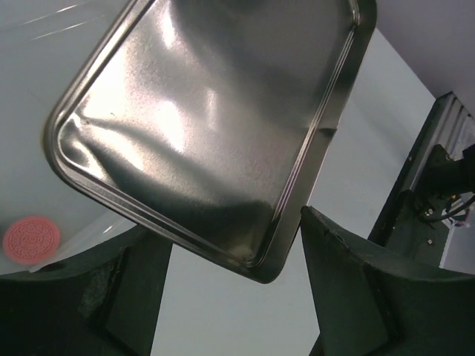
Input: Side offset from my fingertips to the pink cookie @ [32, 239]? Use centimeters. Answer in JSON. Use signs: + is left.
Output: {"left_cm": 19}
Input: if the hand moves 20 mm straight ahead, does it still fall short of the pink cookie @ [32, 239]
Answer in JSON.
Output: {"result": true}
